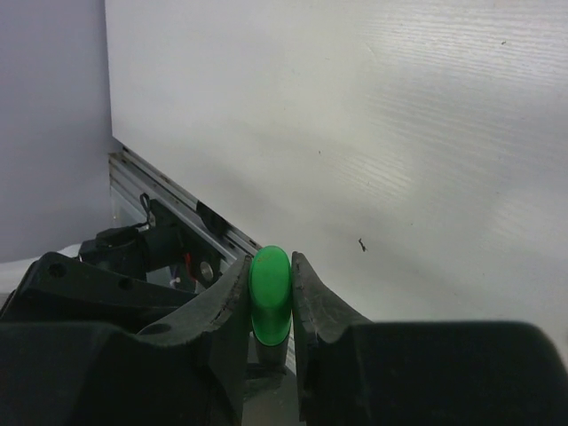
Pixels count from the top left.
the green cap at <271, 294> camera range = 12 cm.
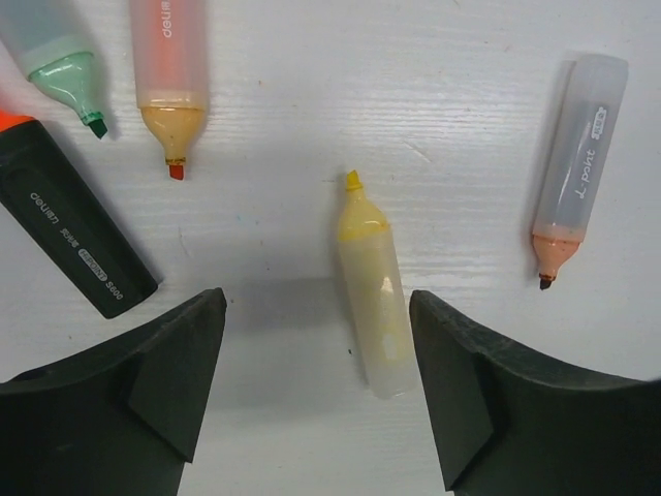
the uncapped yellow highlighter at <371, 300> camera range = 17 cm.
